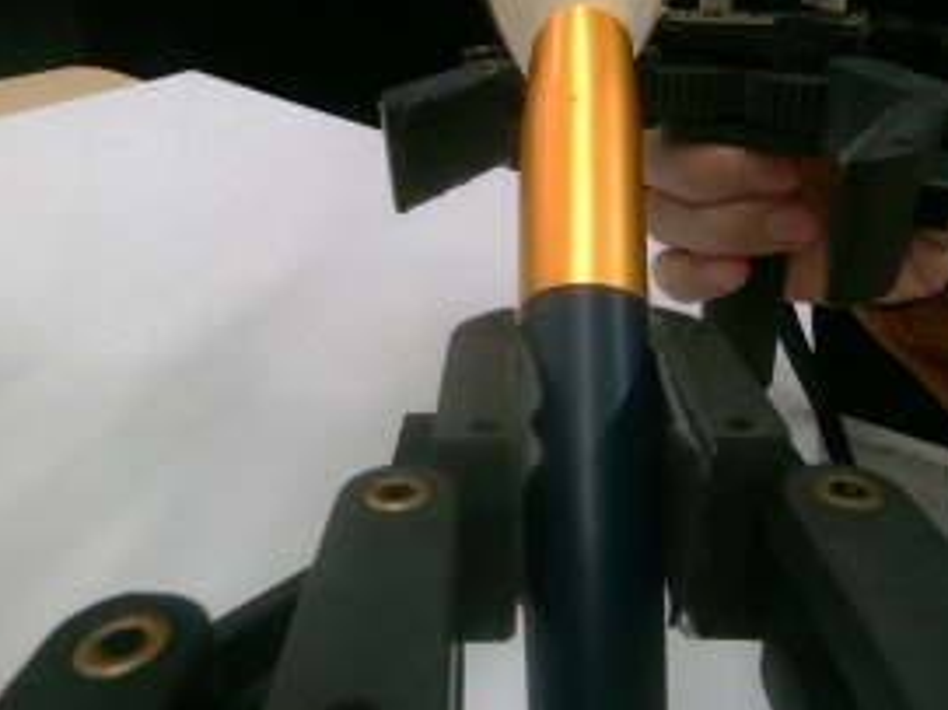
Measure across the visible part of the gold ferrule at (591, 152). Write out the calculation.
Physical size ≈ 1.4 cm
Opposite edges: (519, 154), (637, 151)
Size in pixels = sqrt((637 - 519)^2 + (154 - 151)^2) = 118 px
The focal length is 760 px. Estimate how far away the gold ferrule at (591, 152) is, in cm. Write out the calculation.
Distance = focal length * physical size / size in pixels = 760 * 1.4 / 118 = 9.0 cm
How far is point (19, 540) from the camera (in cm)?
21.5
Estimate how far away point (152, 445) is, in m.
0.26
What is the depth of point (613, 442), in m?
0.08
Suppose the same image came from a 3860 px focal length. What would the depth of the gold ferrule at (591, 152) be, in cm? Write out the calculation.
Distance = focal length * physical size / size in pixels = 3860 * 1.4 / 118 = 45.8 cm
